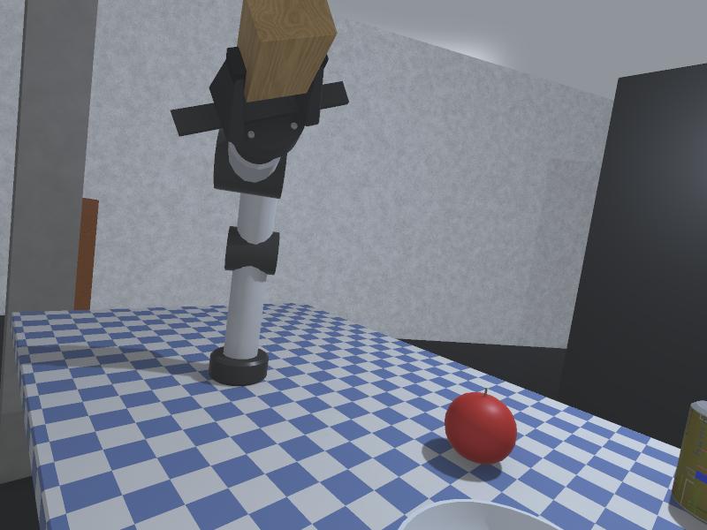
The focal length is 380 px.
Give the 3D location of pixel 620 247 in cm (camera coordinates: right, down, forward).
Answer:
(97.3, -6.3, 138.9)

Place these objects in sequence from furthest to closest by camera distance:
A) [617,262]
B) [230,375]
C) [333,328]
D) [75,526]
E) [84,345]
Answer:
[617,262] → [333,328] → [84,345] → [230,375] → [75,526]

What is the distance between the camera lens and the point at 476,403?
1.411 ft

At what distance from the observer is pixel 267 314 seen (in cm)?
98.9

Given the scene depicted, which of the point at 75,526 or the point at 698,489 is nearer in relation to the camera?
the point at 75,526

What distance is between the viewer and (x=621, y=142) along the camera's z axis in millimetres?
1401

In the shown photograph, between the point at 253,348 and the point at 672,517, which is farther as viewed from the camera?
the point at 253,348

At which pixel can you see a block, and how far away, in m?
(283,45), 0.192 m

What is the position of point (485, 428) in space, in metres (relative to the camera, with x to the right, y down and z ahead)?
(0.142, 0.176, 0.410)

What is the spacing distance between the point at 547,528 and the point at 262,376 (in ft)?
1.323

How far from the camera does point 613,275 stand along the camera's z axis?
140.1 cm

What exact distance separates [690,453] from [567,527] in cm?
17.0

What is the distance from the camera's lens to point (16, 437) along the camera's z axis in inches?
44.40

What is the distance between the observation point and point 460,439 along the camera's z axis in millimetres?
420

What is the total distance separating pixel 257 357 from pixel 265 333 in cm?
25.1

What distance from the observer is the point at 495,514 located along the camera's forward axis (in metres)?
0.292

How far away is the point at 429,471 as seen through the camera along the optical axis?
0.409 m

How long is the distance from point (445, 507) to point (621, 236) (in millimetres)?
1455
